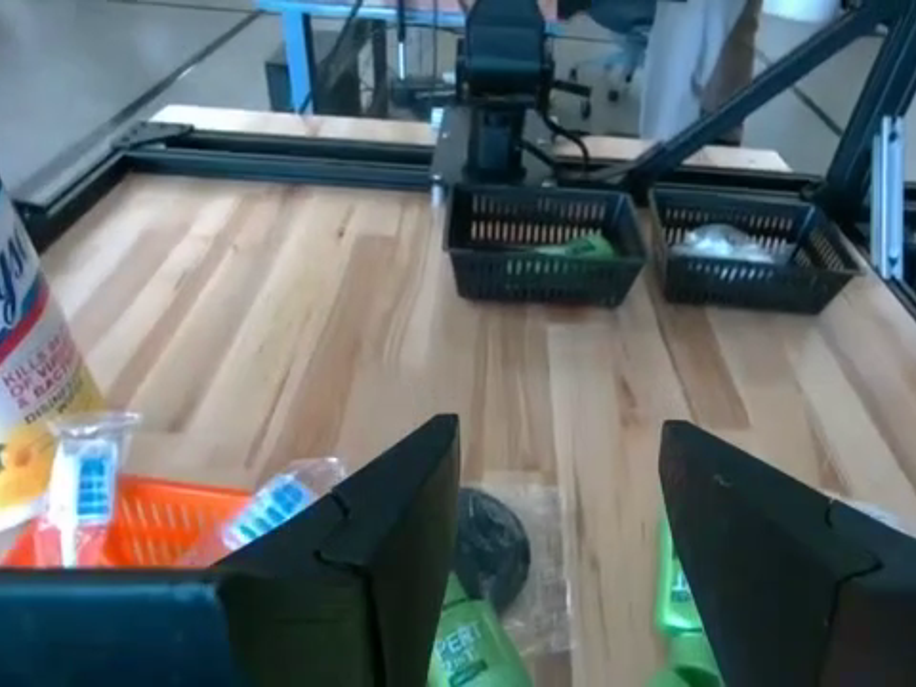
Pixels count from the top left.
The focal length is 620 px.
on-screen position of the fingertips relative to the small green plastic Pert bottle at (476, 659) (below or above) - Above
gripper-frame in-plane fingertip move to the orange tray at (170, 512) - Left: 0.164 m, down: 0.110 m
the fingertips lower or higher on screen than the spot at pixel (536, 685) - Higher
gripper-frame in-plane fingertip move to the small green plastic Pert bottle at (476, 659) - Left: 0.024 m, down: 0.154 m
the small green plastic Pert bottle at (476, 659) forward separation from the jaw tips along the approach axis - 0.100 m
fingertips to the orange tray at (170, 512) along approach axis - 0.140 m
